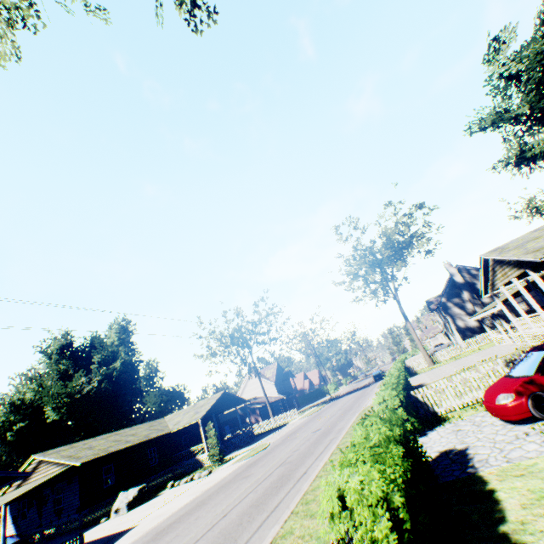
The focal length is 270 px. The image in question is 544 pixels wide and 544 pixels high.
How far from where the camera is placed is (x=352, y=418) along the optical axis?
2080 cm

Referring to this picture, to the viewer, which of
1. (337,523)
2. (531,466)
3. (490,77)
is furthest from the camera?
(490,77)

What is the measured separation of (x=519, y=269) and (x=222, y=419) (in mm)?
52599

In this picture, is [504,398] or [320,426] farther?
[320,426]

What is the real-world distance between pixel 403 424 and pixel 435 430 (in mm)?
5108

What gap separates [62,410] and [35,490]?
25008 mm

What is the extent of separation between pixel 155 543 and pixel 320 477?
7.14 metres

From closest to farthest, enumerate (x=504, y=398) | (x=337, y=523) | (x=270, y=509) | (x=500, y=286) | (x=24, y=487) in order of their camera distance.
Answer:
1. (x=337, y=523)
2. (x=504, y=398)
3. (x=270, y=509)
4. (x=500, y=286)
5. (x=24, y=487)

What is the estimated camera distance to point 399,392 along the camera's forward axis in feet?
37.6

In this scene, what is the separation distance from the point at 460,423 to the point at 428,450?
225 cm

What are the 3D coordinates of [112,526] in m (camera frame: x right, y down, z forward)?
(-10.26, 16.39, 17.52)

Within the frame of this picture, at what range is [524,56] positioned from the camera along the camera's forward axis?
3394 cm

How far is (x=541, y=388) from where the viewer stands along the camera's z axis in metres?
7.79

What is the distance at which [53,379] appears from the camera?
4541cm

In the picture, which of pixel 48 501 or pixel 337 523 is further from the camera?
pixel 48 501

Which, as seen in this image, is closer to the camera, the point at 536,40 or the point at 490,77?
the point at 536,40

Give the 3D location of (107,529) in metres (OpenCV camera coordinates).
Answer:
(-10.51, 16.42, 17.38)

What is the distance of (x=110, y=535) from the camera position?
15.5 meters

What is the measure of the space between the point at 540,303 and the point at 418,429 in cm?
2860

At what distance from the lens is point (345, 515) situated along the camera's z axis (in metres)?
3.53

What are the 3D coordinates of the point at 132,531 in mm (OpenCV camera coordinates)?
(-7169, 13313, 13945)

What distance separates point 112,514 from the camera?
21.0 meters

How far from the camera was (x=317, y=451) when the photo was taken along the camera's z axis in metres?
15.0
